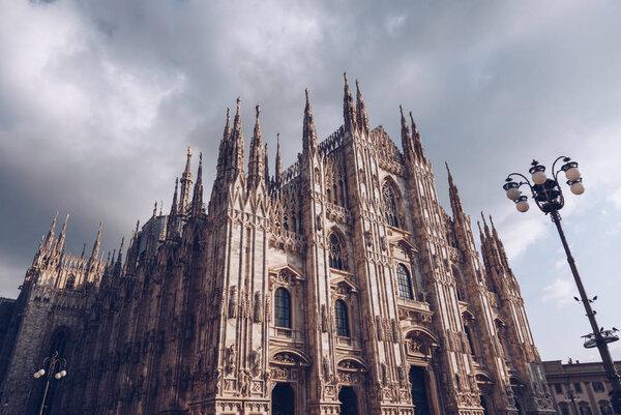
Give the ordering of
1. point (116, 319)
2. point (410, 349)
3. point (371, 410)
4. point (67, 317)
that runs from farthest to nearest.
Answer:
point (67, 317) > point (116, 319) > point (410, 349) > point (371, 410)

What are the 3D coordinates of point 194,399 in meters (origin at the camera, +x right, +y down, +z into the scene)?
(-6.09, 10.08, 21.14)

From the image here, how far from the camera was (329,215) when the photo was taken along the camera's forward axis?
31656mm

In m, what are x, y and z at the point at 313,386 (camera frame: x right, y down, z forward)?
(0.15, 10.67, 24.06)

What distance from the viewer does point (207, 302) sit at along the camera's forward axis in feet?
75.4

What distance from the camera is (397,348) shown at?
28.4 meters

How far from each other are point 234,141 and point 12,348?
38.1 metres

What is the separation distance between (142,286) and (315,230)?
16.1m

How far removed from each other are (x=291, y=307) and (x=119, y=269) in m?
25.5

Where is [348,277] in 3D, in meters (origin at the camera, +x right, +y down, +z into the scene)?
(2.80, 5.22, 29.95)

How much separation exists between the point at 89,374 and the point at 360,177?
3303 cm

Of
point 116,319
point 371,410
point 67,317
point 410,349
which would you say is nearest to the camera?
point 371,410

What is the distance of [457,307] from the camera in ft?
114

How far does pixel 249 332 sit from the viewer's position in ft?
72.9

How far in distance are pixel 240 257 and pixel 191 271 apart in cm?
546

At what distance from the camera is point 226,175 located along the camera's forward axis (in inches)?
1086

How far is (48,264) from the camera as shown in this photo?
5066cm

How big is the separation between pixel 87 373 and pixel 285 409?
27444 millimetres

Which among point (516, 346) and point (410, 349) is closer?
point (410, 349)

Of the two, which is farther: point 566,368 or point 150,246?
point 566,368

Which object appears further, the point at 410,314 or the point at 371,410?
the point at 410,314

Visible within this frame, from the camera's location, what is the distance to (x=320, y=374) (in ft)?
78.9

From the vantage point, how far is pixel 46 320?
47281 mm
